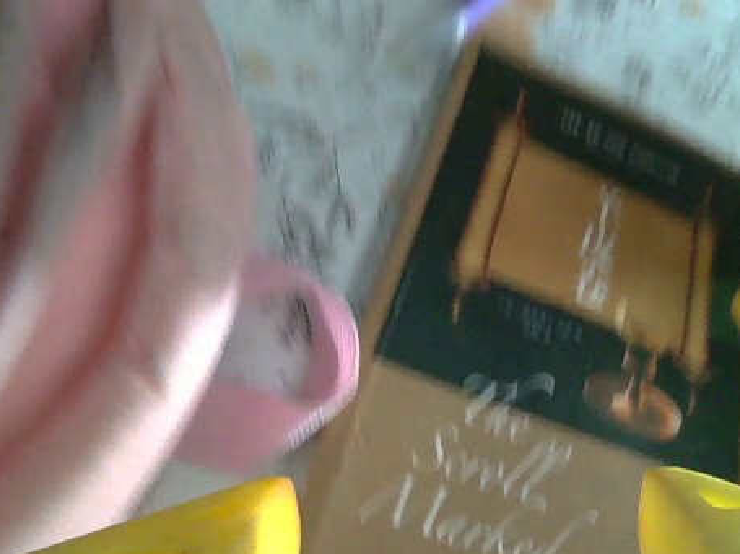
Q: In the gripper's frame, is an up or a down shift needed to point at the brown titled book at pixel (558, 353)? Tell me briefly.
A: The gripper should go down.
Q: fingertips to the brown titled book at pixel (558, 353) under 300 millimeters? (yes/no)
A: Yes.
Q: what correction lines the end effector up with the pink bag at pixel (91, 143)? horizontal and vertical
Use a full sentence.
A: For a straight-on approach to the pink bag at pixel (91, 143), shift the end effector 79 millimeters left and 39 millimeters up.
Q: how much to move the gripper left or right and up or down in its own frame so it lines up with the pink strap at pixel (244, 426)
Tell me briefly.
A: Shift 63 millimeters left and 47 millimeters down.
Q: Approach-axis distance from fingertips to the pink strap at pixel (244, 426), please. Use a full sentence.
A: For the fingertips to be even with the pink strap at pixel (244, 426), the arm must advance 74 millimeters.
